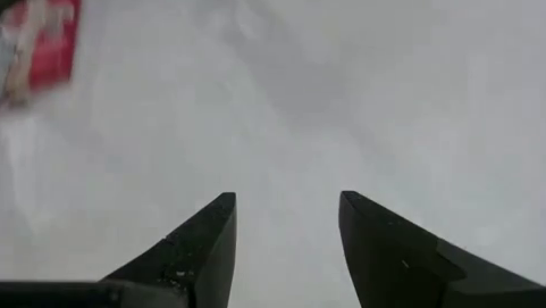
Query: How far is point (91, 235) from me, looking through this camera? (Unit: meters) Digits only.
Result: 0.244
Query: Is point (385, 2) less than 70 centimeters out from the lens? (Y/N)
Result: Y
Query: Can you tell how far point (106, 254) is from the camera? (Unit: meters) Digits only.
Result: 0.234
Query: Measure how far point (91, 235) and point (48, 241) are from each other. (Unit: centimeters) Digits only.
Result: 3.7
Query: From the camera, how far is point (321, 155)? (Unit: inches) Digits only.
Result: 8.9
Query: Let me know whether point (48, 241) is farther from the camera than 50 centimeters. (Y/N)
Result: N
